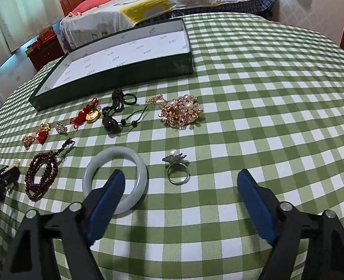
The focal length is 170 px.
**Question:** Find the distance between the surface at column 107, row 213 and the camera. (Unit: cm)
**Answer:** The camera is 8.4 centimeters from the surface at column 107, row 213.

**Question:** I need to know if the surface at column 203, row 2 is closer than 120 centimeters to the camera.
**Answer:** yes

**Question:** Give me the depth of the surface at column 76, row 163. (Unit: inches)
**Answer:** The surface at column 76, row 163 sits about 7.0 inches away.

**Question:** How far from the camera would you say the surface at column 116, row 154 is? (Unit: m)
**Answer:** Depth: 0.169 meters.

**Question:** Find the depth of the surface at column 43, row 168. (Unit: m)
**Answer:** 0.184 meters from the camera.

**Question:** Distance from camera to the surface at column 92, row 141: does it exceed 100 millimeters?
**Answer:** yes

